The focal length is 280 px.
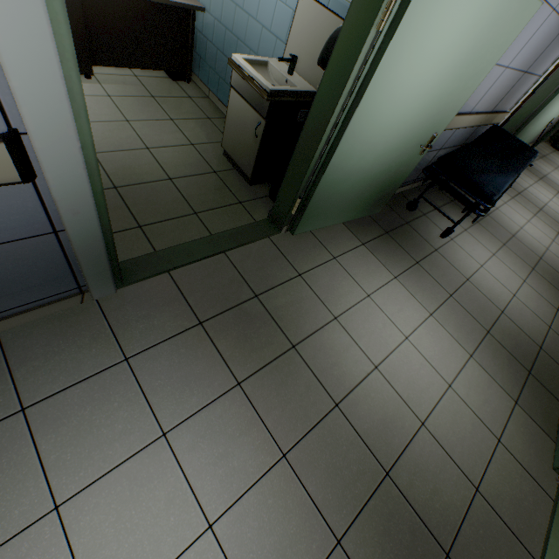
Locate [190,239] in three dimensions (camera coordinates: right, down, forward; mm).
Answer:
(-760, -340, 2395)

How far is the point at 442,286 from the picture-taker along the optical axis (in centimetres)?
313

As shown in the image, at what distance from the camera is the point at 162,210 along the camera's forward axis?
97.9 inches

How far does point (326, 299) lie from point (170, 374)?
1391mm

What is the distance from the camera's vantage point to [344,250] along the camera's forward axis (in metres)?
2.96

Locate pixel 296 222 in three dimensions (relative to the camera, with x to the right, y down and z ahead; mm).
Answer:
(163, -548, 2676)

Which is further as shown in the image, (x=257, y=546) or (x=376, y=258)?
(x=376, y=258)

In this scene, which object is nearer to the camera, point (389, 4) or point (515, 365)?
point (389, 4)

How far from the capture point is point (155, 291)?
2.02 meters

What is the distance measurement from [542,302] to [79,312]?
5.03 m

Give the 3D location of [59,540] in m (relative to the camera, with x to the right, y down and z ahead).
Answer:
(-0.96, 1.14, 1.22)

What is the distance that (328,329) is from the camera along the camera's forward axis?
2311mm

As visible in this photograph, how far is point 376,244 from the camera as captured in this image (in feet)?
10.5

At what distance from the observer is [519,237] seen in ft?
14.9

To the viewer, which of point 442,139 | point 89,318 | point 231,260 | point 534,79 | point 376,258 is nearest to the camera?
point 89,318

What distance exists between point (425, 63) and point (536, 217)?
5.24 meters

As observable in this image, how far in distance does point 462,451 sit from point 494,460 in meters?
0.29

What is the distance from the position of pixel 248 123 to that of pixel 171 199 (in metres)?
1.04

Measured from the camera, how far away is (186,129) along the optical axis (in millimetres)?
3316

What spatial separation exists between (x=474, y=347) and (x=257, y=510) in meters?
2.45

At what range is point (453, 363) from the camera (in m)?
2.53

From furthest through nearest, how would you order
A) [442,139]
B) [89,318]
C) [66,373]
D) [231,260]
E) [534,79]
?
[534,79] → [442,139] → [231,260] → [89,318] → [66,373]

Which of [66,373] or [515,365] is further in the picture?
[515,365]
